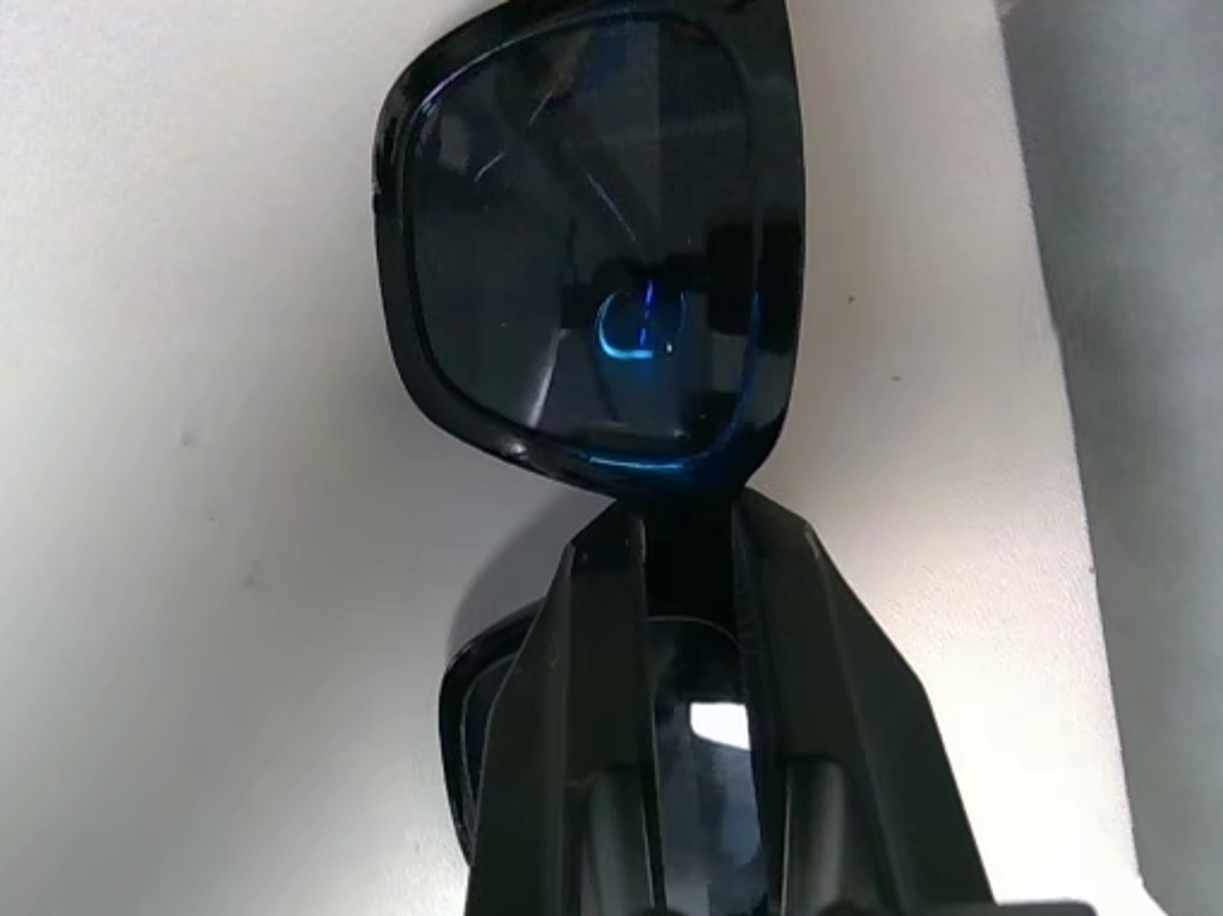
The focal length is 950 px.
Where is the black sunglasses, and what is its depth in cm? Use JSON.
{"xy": [588, 267], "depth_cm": 11.5}
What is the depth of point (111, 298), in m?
0.12
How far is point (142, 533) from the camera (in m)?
0.13
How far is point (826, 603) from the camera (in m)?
0.10
